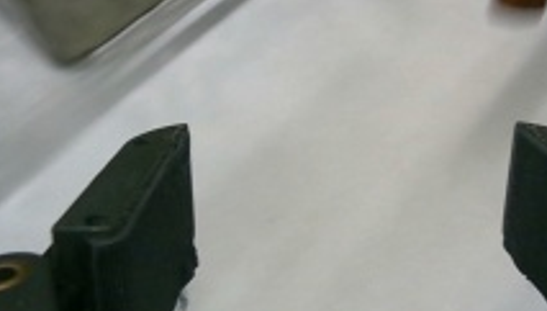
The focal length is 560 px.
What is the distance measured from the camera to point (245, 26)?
24.1 centimetres

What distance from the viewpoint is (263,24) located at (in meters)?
0.242

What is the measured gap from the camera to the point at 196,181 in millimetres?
211

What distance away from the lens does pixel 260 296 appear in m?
0.194

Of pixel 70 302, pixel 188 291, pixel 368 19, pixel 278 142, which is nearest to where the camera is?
pixel 70 302

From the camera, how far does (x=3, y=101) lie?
220mm

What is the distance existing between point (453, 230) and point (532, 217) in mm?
120

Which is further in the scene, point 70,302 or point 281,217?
point 281,217

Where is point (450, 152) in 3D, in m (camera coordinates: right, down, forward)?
(0.071, -0.001, 0.220)

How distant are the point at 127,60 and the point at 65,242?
170 millimetres

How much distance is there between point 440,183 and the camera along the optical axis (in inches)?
8.43

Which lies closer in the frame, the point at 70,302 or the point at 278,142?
the point at 70,302

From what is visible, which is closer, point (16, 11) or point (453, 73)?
point (16, 11)

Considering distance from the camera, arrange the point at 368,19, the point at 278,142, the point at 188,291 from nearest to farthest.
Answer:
the point at 188,291
the point at 278,142
the point at 368,19

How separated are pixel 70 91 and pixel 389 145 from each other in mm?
128

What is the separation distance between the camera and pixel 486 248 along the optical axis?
0.204 meters

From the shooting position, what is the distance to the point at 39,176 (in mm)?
209

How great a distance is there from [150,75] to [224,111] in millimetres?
34

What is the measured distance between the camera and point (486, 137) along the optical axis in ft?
0.734

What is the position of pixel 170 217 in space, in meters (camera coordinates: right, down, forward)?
(-0.016, 0.009, 0.089)

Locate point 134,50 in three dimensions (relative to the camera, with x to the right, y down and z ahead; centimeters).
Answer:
(-5.7, -4.4, 23.3)

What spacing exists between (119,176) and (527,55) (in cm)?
21.5
